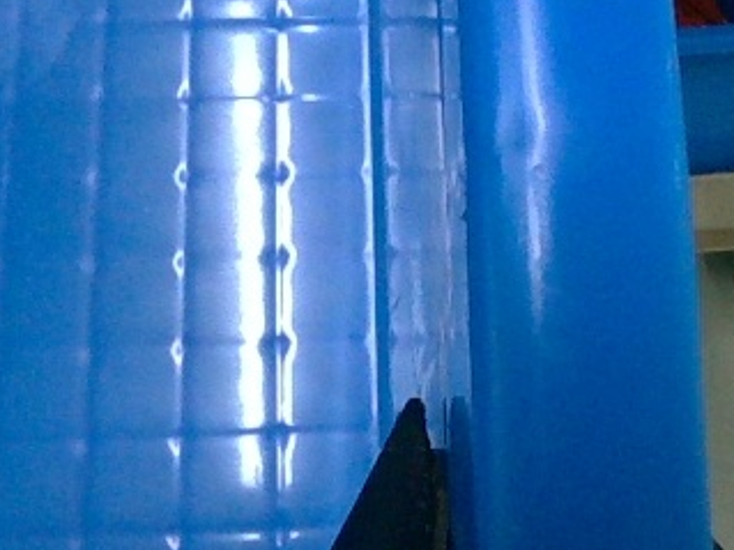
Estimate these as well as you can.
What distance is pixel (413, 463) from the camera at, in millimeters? 84
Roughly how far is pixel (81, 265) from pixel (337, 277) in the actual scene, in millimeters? 61
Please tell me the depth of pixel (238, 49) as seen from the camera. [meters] 0.240
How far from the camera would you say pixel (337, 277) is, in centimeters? 22.9
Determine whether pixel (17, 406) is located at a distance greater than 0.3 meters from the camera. no
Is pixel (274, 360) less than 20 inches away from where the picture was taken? yes
